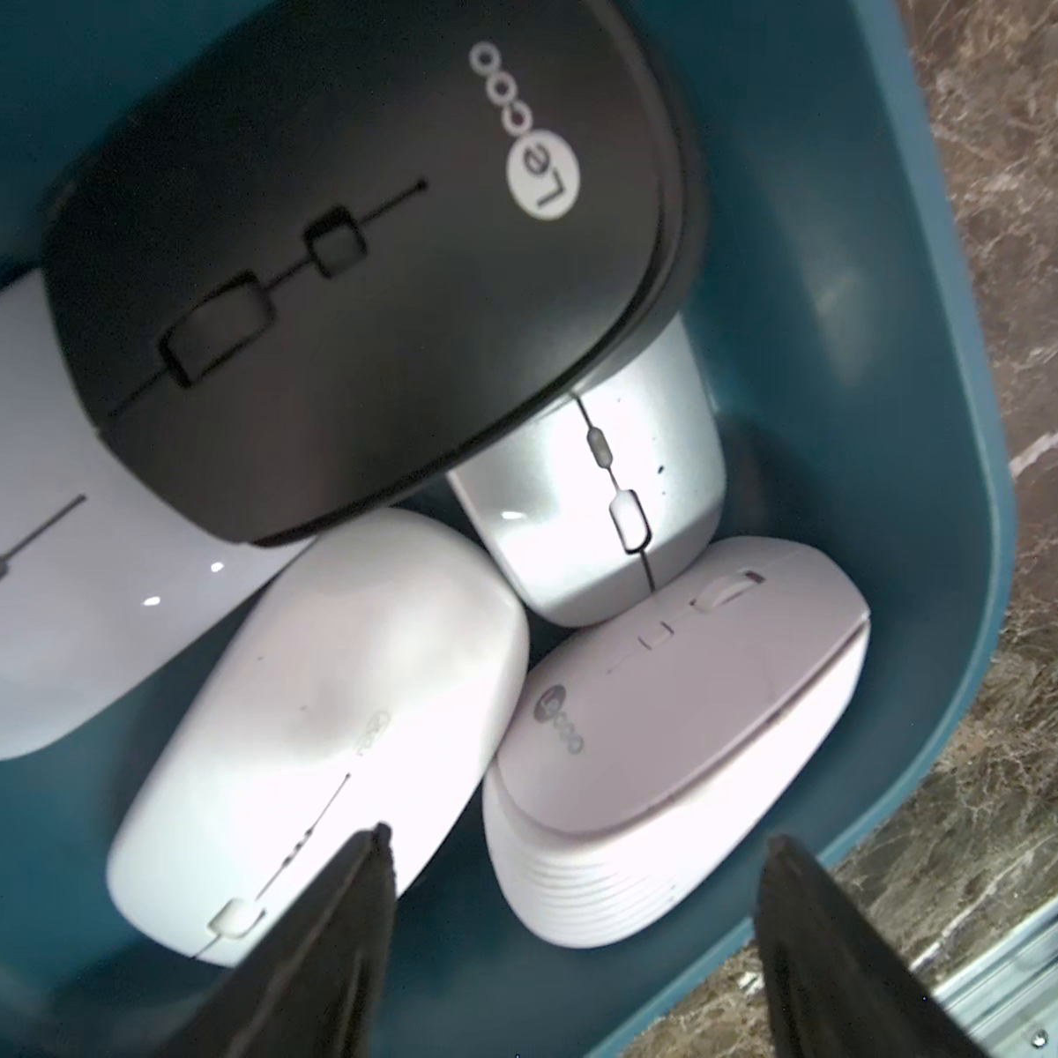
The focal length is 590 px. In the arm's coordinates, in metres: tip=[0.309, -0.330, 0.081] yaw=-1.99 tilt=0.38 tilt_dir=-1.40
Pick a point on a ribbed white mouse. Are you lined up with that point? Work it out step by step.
Ribbed white mouse: at (676, 714)
Where the gripper would land: (529, 753)
Gap right in the image ≈ 0.027 m
Gap up in the image ≈ 0.010 m
Image right, in the arm's axes = (cos(yaw), sin(yaw)) = (cos(-1.99), sin(-1.99)) = (-0.407, -0.913)
Image up, in the arm's axes = (-sin(yaw), cos(yaw)) = (0.913, -0.407)
Move = gap right × image right + gap up × image up = 0.027 × (-0.407, -0.913) + 0.010 × (0.913, -0.407) = (-0.002, -0.029) m
Goal = tip + move = (0.309, -0.330) + (-0.002, -0.029) = (0.307, -0.359) m
Length of the move = √((-0.002)² + (-0.029)²) = 0.029 m
Lined up (within 0.02 m)? 0.029 ≥ 0.02, so no
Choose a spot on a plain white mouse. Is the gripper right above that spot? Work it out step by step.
Plain white mouse: at (594, 494)
Where the gripper would land: (529, 753)
Gap right in the image ≈ 0.017 m
Gap up in the image ≈ 0.048 m
Image right, in the arm's axes = (cos(yaw), sin(yaw)) = (cos(-1.99), sin(-1.99)) = (-0.407, -0.913)
Image up, in the arm's axes = (-sin(yaw), cos(yaw)) = (0.913, -0.407)
Move = gap right × image right + gap up × image up = 0.017 × (-0.407, -0.913) + 0.048 × (0.913, -0.407) = (0.037, -0.035) m
Goal = tip + move = (0.309, -0.330) + (0.037, -0.035) = (0.346, -0.365) m
Length of the move = √(0.037² + (-0.035)²) = 0.051 m
Lined up (within 0.02 m)? 0.051 ≥ 0.02, so no
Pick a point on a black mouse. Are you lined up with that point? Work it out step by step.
Black mouse: at (383, 226)
Where the gripper would land: (529, 753)
Gap right in the image ≈ -0.022 m
Gap up in the image ≈ 0.088 m
Image right, in the arm's axes = (cos(yaw), sin(yaw)) = (cos(-1.99), sin(-1.99)) = (-0.407, -0.913)
Image up, in the arm's axes = (-sin(yaw), cos(yaw)) = (0.913, -0.407)
Move = gap right × image right + gap up × image up = -0.022 × (-0.407, -0.913) + 0.088 × (0.913, -0.407) = (0.089, -0.016) m
Goal = tip + move = (0.309, -0.330) + (0.089, -0.016) = (0.398, -0.346) m
Length of the move = √(0.089² + (-0.016)²) = 0.090 m
Lined up (within 0.02 m)? 0.090 ≥ 0.02, so no
